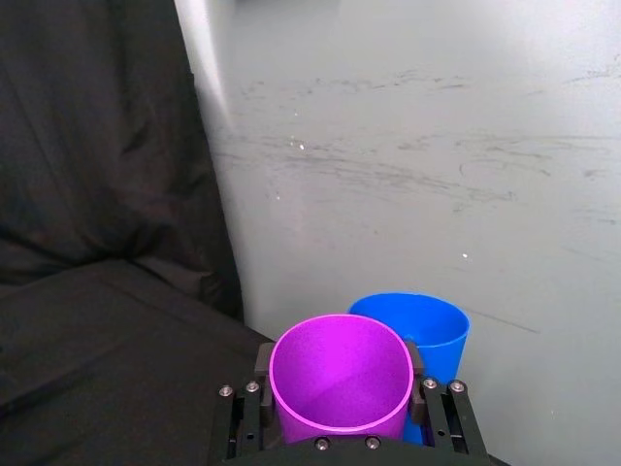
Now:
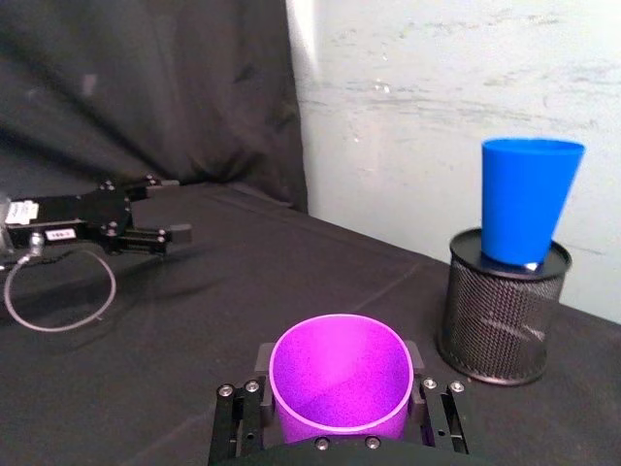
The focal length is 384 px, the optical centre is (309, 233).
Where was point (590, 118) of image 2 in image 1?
[508, 190]
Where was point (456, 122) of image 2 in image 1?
[375, 186]
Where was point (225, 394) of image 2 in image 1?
on the gripper
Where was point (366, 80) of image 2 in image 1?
[280, 135]
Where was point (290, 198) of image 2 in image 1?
[209, 267]
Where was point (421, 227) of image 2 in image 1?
[353, 292]
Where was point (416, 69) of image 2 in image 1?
[328, 127]
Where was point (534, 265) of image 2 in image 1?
out of view
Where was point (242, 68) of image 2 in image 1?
[133, 134]
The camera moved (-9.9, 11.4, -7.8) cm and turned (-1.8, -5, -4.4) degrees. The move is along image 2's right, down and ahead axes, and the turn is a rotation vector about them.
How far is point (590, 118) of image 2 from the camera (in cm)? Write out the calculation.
Same point in image 1: (508, 190)
Lens distortion: small
With the camera's turn undone = (508, 190) rotated by (1.8, 5, 4.4) degrees = (557, 193)
Shift in y = 193 − 118 = 75 px
Pixels from centre = 193 − 233 = -40 px
Depth = (focal length × move down − pixels from centre × move ahead) ÷ shift = (384 × 11.4 − (-40) × (-7.8)) ÷ 75 = (4377.6 − 312) ÷ 75 = 4065.6 ÷ 75 = 54.2 cm
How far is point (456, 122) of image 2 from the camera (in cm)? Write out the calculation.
Same point in image 1: (375, 186)
Lens distortion: small
With the camera's turn undone = (375, 186) rotated by (1.8, 5, 4.4) degrees = (414, 179)
Shift in y = 179 − 122 = 57 px
Pixels from centre = 179 − 233 = -54 px
Depth = (focal length × move down − pixels from centre × move ahead) ÷ shift = (384 × 11.4 − (-54) × (-7.8)) ÷ 57 = (4377.6 − 421.2) ÷ 57 = 3956.4 ÷ 57 = 69.4 cm
